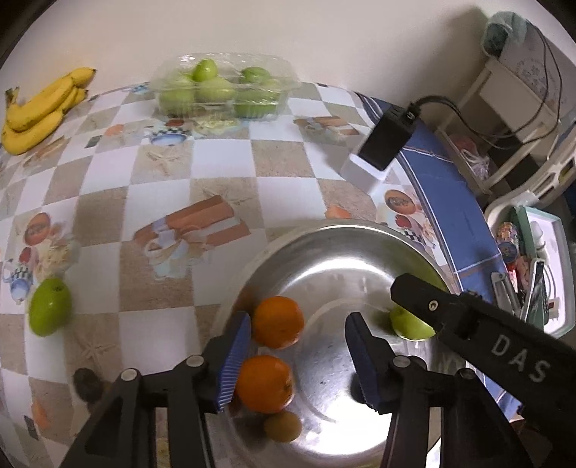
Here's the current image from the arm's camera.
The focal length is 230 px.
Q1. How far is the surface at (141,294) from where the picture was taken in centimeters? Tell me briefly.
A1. Maybe 15.5cm.

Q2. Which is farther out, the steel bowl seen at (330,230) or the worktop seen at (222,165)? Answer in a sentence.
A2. The worktop is the more distant one.

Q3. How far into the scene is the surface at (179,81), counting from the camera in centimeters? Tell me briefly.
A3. Around 23.6cm.

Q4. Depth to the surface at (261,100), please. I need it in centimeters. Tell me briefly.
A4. Looks like 25.3cm.

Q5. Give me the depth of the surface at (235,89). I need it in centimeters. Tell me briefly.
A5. 23.0cm, roughly.

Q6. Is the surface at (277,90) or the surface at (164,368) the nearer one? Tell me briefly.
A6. Closer: the surface at (164,368)

